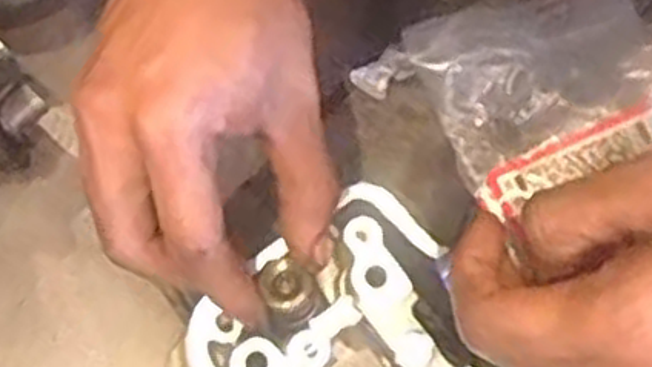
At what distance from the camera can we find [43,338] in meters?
0.434

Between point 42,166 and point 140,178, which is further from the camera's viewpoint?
point 42,166

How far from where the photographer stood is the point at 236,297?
328 millimetres

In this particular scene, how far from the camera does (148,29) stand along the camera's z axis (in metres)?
0.305

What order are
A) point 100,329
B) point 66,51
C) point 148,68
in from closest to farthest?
point 148,68 < point 100,329 < point 66,51

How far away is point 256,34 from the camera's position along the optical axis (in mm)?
308

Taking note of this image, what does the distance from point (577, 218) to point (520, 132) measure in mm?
54

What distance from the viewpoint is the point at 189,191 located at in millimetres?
306

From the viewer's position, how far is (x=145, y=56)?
0.302 m

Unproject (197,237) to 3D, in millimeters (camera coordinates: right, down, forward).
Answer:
(-41, 17, 312)

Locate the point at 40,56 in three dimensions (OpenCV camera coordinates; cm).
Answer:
(-14.2, -6.3, 48.1)

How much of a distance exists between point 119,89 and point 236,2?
0.151ft

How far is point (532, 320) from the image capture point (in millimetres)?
284

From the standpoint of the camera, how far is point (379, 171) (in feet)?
1.529

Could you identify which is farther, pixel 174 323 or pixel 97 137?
pixel 174 323

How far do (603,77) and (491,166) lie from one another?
4.9 centimetres

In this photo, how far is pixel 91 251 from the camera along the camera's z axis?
0.446 m

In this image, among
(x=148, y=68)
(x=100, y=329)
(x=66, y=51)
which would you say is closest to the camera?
(x=148, y=68)

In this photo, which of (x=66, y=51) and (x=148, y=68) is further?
(x=66, y=51)

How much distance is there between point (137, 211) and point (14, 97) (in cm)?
13.1

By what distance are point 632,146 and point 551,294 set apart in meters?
0.073

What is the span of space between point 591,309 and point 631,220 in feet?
0.095

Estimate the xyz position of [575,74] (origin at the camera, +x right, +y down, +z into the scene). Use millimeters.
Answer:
(83, -37, 335)
